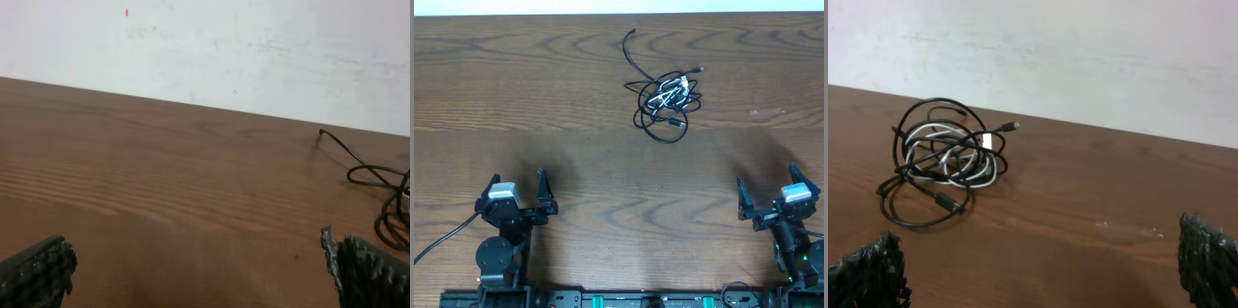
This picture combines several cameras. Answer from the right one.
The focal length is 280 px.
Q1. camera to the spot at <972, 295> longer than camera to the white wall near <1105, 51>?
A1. no

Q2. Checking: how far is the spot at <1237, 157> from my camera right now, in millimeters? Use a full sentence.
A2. From the viewpoint of this photo, the spot at <1237, 157> is 531 millimeters away.

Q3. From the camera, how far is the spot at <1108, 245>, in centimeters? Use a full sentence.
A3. From the lens, the spot at <1108, 245> is about 32.6 centimeters away.

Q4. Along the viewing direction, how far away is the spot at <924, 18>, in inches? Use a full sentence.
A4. Seen from the camera, the spot at <924, 18> lies at a depth of 23.3 inches.

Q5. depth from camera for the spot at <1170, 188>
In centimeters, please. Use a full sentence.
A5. The depth of the spot at <1170, 188> is 43.1 centimeters.

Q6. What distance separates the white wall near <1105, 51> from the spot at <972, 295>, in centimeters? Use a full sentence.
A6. A straight line from the white wall near <1105, 51> to the spot at <972, 295> would be 47.9 centimeters long.

